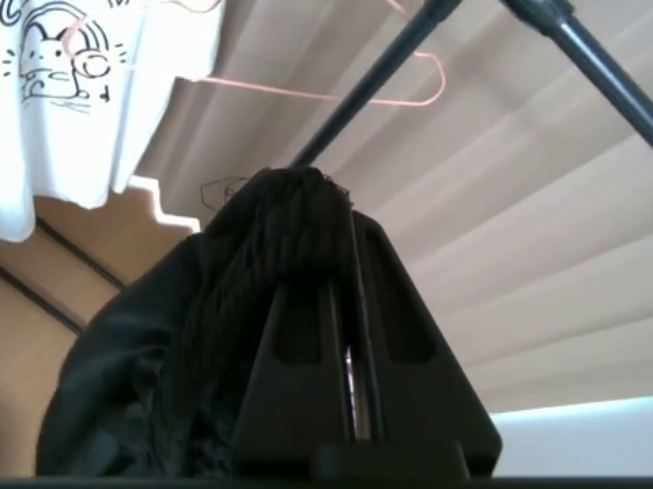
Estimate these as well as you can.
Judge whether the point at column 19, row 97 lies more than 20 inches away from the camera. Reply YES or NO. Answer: YES
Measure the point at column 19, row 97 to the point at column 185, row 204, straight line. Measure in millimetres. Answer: About 597 millimetres apart.
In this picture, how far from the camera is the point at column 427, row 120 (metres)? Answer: I'd estimate 0.821 metres.
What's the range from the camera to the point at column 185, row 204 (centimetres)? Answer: It's about 121.4 centimetres away.
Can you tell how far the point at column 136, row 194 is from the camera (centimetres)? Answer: It's 123.0 centimetres away.
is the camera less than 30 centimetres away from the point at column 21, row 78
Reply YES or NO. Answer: NO
